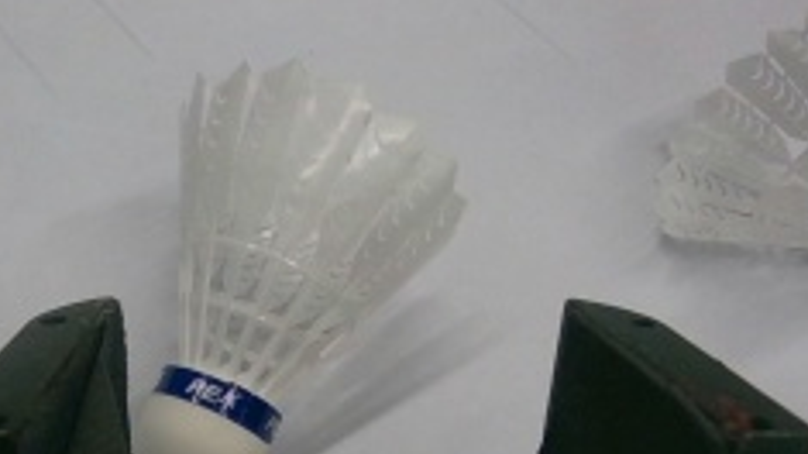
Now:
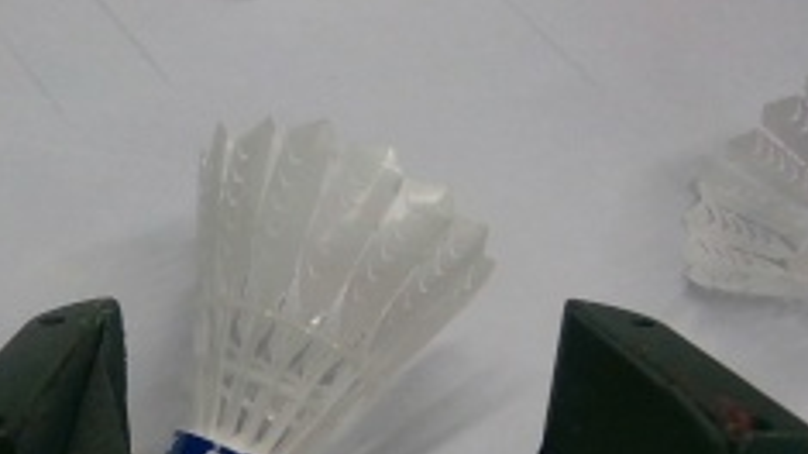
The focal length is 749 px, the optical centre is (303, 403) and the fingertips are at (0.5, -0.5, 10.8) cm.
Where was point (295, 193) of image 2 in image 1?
[270, 130]
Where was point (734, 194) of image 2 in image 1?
[703, 152]
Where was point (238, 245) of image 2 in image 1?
[218, 185]
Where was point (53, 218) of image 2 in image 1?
[43, 185]
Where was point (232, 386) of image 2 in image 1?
[215, 320]
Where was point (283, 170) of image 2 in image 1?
[258, 109]
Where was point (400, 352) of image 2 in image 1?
[379, 283]
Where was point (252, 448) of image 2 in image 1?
[237, 377]
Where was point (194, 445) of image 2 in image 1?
[181, 376]
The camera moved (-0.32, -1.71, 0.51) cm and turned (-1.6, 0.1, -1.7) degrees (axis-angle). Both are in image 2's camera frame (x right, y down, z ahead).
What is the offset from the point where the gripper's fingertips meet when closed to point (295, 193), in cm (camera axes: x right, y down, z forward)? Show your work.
Match in image 1: (270, 130)
Lens distortion: small
Without the rotation = (270, 130) rotated by (1.6, -0.1, 1.7) degrees = (277, 105)
Shift in y = 105 - 193 = -88 px
Pixels from centre = 105 - 403 = -298 px
Depth = (focal length × move down - pixels from centre × move ahead) / shift = (749 × (-1.71) - (-298) × 0.51) / (-88) = (-1280.79 - (-151.98)) / (-88) = -1128.81 / (-88) = 12.8 cm
Right of the camera = (x - centre x) × depth / focal length = (295 - 303) × 12.8 / 749 = -0.1 cm
Down from the camera = (y - centre y) × depth / focal length = (193 - 403) × 12.8 / 749 = -3.6 cm
From the fingertips = (right, down, depth) - fingertips = (-0.1, -3.6, 12.8) - (0.5, -0.5, 10.8) = (-0.6, -3.1, 2.0) cm
Between the fingers? no
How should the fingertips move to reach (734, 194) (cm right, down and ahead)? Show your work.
Match in image 1: (703, 152)
Lens distortion: small
Without the rotation = (703, 152) rotated by (1.6, -0.1, 1.7) degrees = (713, 141)
Shift in y = 141 - 194 = -53 px
Pixels from centre = 141 - 403 = -262 px
Depth = (focal length × move down - pixels from centre × move ahead) / shift = (749 × (-1.71) - (-262) × 0.51) / (-53) = (-1280.79 - (-133.62)) / (-53) = -1147.17 / (-53) = 21.6 cm
Right of the camera = (x - centre x) × depth / focal length = (734 - 303) × 21.6 / 749 = 12.4 cm
Down from the camera = (y - centre y) × depth / focal length = (194 - 403) × 21.6 / 749 = -6.0 cm
From the fingertips = (right, down, depth) - fingertips = (12.4, -6.0, 21.6) - (0.5, -0.5, 10.8) = (11.9, -5.5, 10.8) cm
Between the fingers? no
